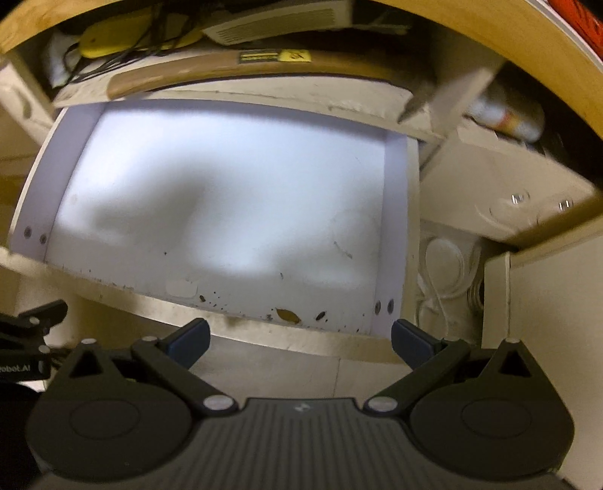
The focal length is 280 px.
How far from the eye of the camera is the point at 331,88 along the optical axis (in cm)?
22.0

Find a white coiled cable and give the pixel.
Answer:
[445, 264]

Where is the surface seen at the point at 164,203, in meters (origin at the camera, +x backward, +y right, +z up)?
(-0.269, -0.141, 0.053)

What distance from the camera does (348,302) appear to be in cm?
26.0

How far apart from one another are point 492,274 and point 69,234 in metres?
0.54

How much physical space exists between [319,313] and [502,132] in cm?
27.4

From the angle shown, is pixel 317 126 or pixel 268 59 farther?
pixel 317 126

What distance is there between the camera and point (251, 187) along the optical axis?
0.28 metres

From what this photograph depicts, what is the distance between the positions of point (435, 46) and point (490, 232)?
0.25 metres

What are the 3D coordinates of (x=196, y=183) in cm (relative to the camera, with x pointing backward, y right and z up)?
(-27.7, -10.7, 7.4)

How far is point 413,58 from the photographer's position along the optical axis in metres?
0.22

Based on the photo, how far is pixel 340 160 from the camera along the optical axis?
0.975ft

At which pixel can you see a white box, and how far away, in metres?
[279,19], 0.185 metres

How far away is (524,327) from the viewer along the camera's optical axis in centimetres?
23.9

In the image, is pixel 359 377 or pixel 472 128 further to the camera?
pixel 359 377

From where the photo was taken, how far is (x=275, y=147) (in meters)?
0.29

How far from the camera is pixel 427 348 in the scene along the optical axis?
0.304 feet

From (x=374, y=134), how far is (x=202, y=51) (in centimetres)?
22.1

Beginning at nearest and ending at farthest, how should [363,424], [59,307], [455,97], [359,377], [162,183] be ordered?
[363,424]
[59,307]
[455,97]
[162,183]
[359,377]
